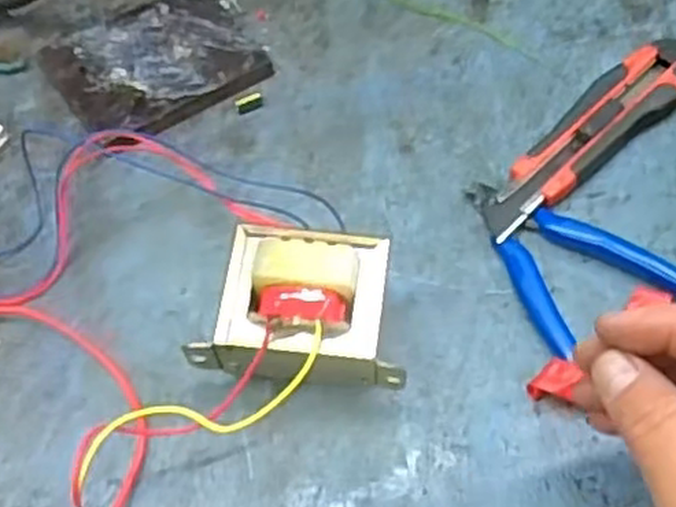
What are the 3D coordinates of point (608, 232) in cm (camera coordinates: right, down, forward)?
(13.7, -1.1, 42.4)

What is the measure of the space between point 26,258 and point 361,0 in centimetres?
24.9

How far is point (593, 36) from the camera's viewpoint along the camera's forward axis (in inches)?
20.04

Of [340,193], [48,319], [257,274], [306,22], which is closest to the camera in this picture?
[257,274]

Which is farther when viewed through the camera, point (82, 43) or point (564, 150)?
point (82, 43)

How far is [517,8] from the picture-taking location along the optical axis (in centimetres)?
52.3

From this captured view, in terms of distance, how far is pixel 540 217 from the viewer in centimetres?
43.2

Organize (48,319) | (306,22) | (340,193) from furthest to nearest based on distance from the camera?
(306,22)
(340,193)
(48,319)

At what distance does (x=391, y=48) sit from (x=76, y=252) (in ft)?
0.70

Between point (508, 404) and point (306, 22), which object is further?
point (306, 22)

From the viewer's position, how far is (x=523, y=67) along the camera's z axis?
1.627 feet

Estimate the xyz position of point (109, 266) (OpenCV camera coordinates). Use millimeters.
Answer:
(-111, 6, 430)

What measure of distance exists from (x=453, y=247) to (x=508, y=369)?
7.1 cm

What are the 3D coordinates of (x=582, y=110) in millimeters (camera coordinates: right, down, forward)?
(135, -79, 461)

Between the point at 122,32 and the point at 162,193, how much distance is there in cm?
11.0

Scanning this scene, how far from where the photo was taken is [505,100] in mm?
483

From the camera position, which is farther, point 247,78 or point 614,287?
point 247,78

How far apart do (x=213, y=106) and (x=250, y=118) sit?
0.076 feet

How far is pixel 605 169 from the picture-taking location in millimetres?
453

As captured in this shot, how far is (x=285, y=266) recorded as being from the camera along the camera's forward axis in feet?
1.17

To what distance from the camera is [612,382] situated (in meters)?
0.29

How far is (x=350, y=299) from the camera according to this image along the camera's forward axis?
361 millimetres

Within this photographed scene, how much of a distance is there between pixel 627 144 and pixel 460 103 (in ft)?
0.32
